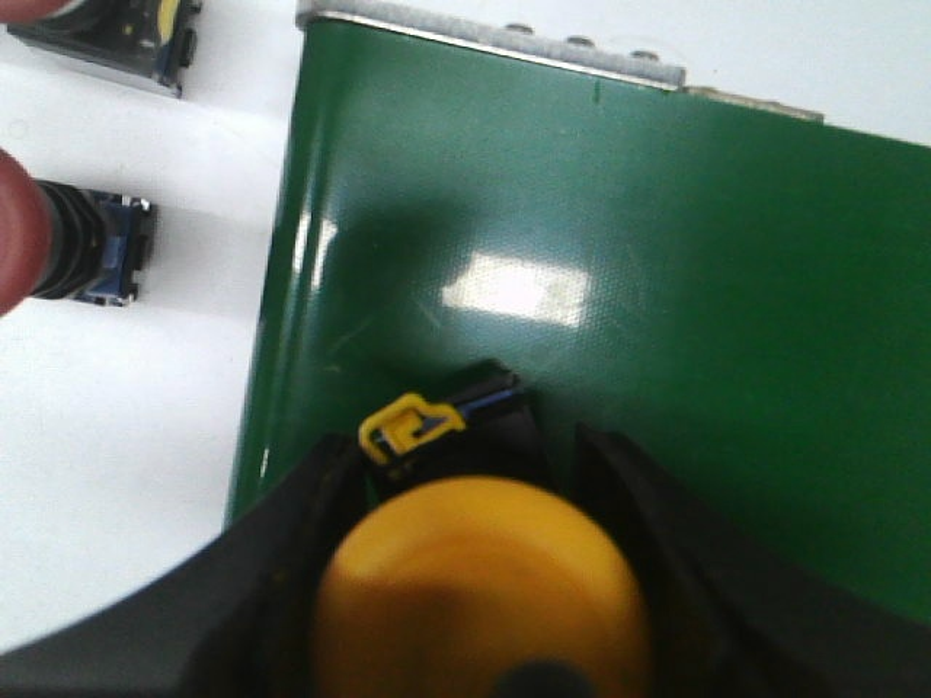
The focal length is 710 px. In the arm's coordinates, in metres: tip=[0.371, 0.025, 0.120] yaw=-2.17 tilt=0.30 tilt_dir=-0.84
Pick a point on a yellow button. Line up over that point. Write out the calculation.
Yellow button: at (480, 582)
Where the gripper would land: (464, 523)
Gap right in the picture ≈ -0.002 m
Gap up in the picture ≈ 0.006 m (measured parallel to the ground, though from here the point appears below the landing spot)
Picture right, in the arm's axes = (cos(yaw), sin(yaw)) = (cos(-2.17), sin(-2.17)) = (-0.564, -0.826)
Picture up, in the arm's axes = (-sin(yaw), cos(yaw)) = (0.826, -0.564)
Move = gap right · picture right + gap up · picture up = -0.002 · (-0.564, -0.826) + 0.006 · (0.826, -0.564) = (0.006, -0.002) m
New position = tip + move = (0.371, 0.025) + (0.006, -0.002) = (0.377, 0.023) m
Length of the move = √(0.006² + (-0.002)²) = 0.006 m
Lined up before the move (within 0.02 m)? 0.006 < 0.02, so yes
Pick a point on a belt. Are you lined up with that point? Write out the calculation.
Belt: at (655, 290)
Where the gripper would land: (464, 523)
Gap right in the picture ≈ 0.043 m
Gap up in the picture ≈ 0.039 m
Picture right, in the arm's axes = (cos(yaw), sin(yaw)) = (cos(-2.17), sin(-2.17)) = (-0.564, -0.826)
Picture up, in the arm's axes = (-sin(yaw), cos(yaw)) = (0.826, -0.564)
Move = gap right · picture right + gap up · picture up = 0.043 · (-0.564, -0.826) + 0.039 · (0.826, -0.564) = (0.008, -0.058) m
New position = tip + move = (0.371, 0.025) + (0.008, -0.058) = (0.379, -0.033) m
Length of the move = √(0.008² + (-0.058)²) = 0.059 m
Lined up (within 0.02 m)? 0.059 ≥ 0.02, so no
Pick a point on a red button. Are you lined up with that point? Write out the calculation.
Red button: at (66, 246)
Where the gripper would land: (464, 523)
Gap right in the picture ≈ -0.086 m
Gap up in the picture ≈ 0.043 m
Picture right, in the arm's axes = (cos(yaw), sin(yaw)) = (cos(-2.17), sin(-2.17)) = (-0.564, -0.826)
Picture up, in the arm's axes = (-sin(yaw), cos(yaw)) = (0.826, -0.564)
Move = gap right · picture right + gap up · picture up = -0.086 · (-0.564, -0.826) + 0.043 · (0.826, -0.564) = (0.084, 0.047) m
New position = tip + move = (0.371, 0.025) + (0.084, 0.047) = (0.455, 0.072) m
Length of the move = √(0.084² + 0.047²) = 0.096 m
Lined up (within 0.02 m)? 0.096 ≥ 0.02, so no
